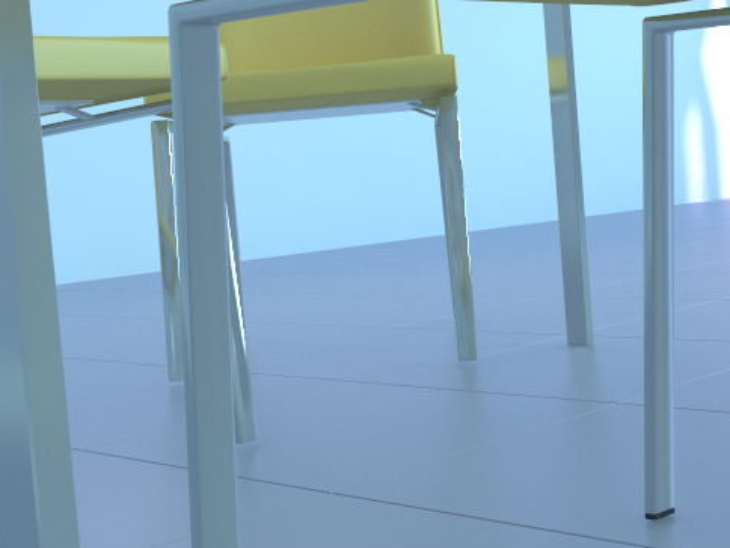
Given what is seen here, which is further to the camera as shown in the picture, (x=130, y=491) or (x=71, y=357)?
(x=71, y=357)

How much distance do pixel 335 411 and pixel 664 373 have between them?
57 cm

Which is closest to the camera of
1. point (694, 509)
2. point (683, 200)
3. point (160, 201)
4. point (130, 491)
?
point (694, 509)

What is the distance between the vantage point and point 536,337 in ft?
6.03

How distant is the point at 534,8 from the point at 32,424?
474 cm

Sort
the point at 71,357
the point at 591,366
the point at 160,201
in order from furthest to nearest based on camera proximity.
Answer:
the point at 71,357 > the point at 160,201 > the point at 591,366

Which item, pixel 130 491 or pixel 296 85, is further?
pixel 296 85

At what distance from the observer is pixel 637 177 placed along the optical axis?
5.41 metres

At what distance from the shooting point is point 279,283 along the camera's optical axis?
3139mm

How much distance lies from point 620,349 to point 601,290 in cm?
73

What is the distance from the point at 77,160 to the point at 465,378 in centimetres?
243

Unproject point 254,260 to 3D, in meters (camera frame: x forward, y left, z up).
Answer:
(4.09, 0.34, 0.04)

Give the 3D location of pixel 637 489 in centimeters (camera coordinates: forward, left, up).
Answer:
(97, -20, -16)

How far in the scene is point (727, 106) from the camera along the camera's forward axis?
5.87 metres

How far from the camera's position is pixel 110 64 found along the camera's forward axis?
3.71ft

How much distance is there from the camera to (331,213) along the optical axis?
4.35 m

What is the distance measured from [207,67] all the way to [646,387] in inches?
15.9

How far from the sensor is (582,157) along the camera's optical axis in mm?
5189

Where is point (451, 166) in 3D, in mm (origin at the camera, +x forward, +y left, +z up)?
(1637, -106, 132)

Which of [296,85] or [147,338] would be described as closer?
[296,85]

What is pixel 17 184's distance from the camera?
44 centimetres

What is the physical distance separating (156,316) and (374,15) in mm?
848

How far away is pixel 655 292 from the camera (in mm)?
866
